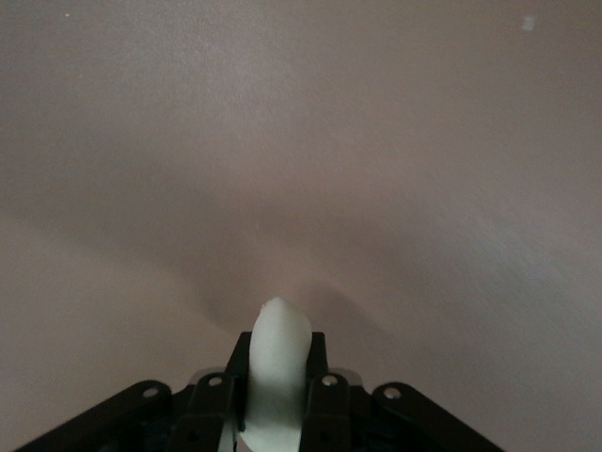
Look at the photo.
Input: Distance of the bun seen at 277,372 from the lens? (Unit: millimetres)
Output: 129 millimetres.
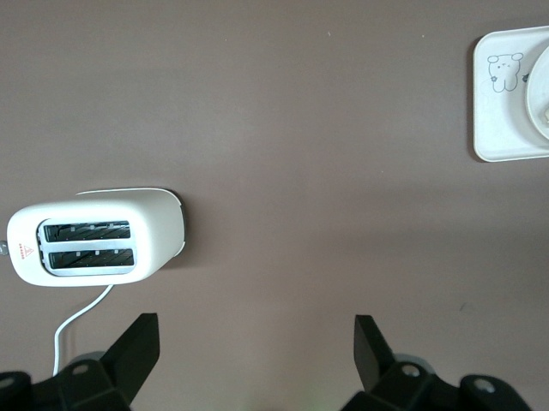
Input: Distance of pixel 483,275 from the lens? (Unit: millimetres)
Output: 638 millimetres.
